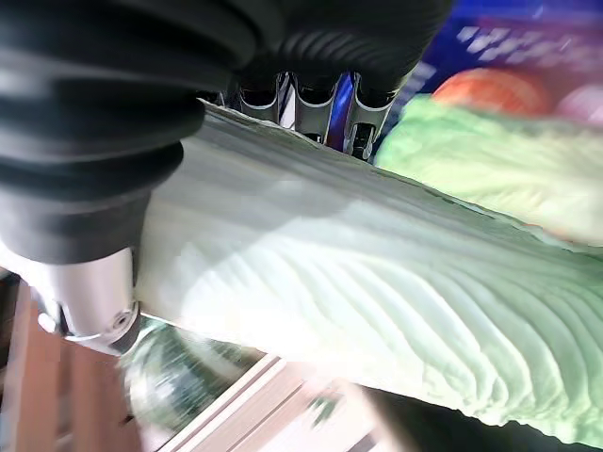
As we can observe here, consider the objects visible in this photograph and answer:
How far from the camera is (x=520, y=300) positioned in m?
0.09

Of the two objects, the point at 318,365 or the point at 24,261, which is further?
the point at 318,365

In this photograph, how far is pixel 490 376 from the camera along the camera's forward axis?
0.298 ft

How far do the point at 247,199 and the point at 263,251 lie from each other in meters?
0.02

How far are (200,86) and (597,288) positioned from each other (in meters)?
0.13

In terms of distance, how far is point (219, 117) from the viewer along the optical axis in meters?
0.09

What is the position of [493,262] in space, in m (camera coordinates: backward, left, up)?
(-0.091, -0.063, -0.007)

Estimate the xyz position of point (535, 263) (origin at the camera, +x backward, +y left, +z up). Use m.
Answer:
(-0.094, -0.078, -0.007)

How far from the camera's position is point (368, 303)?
8.7cm

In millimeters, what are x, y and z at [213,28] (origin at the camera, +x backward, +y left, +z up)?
(-45, 11, 32)

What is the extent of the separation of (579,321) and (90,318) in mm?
141

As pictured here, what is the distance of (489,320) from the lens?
8.9 centimetres

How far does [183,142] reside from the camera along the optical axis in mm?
84

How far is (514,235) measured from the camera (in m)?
0.10

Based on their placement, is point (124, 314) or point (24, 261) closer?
point (24, 261)

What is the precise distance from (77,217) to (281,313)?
55 mm

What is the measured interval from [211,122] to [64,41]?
0.177 ft

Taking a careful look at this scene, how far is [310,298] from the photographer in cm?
8.6

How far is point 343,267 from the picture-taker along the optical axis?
8.6 cm

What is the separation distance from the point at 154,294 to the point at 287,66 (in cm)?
7.2

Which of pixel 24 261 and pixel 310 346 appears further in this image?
pixel 310 346
